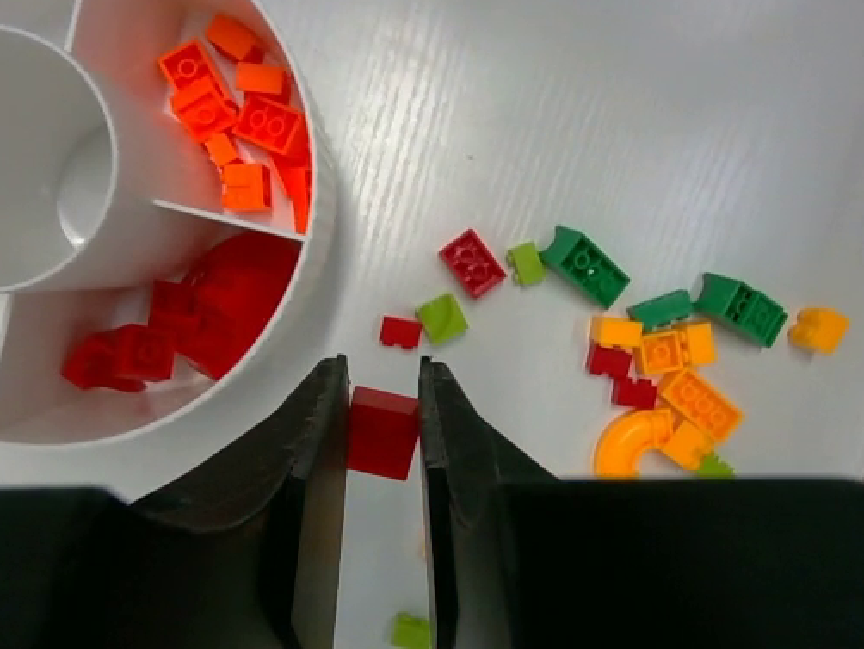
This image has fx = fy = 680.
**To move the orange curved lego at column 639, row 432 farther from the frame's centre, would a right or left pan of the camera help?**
left

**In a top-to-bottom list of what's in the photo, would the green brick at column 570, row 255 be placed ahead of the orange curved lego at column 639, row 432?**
yes

